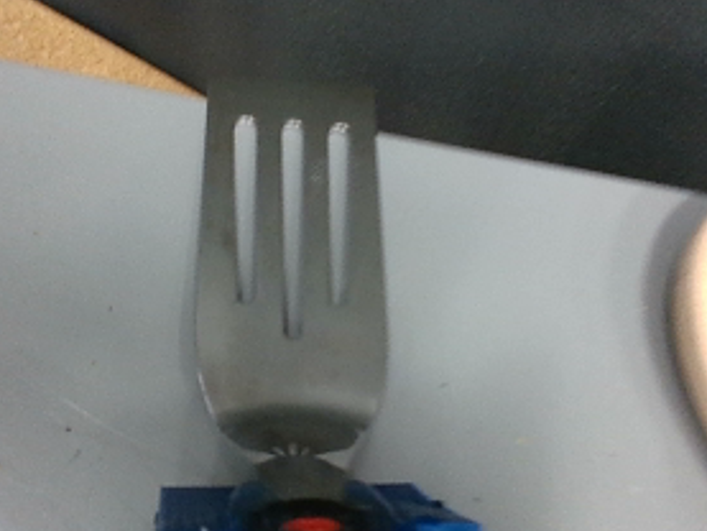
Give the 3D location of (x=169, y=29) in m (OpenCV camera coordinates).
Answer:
(-0.110, -0.141, 0.469)

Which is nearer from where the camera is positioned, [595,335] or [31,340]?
[31,340]

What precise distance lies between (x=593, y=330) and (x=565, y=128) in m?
0.22

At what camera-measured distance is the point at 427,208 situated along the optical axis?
198mm

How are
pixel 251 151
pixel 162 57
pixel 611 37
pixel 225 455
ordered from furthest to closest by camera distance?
pixel 162 57, pixel 611 37, pixel 251 151, pixel 225 455

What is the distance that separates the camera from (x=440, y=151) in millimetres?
206

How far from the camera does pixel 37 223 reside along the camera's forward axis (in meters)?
0.17

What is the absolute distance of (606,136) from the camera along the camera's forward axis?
386 mm

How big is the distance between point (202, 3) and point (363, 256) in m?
0.31

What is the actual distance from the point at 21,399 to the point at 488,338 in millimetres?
104

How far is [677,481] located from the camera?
182 millimetres

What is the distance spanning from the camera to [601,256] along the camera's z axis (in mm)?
203

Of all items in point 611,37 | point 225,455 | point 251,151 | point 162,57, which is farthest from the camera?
point 162,57

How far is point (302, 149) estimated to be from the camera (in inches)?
7.62

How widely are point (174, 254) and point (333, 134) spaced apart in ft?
0.17

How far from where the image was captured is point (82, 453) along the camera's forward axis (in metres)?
0.16

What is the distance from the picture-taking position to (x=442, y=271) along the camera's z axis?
0.19 m

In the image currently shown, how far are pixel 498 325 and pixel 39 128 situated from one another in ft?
0.39

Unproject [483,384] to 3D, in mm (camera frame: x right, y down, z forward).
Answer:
(30, 28, 182)

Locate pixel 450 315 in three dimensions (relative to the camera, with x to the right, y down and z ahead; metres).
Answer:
(0.023, 0.012, 0.188)

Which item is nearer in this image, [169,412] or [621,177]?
[169,412]

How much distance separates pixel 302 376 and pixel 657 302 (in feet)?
0.31

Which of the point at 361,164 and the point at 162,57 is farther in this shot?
the point at 162,57
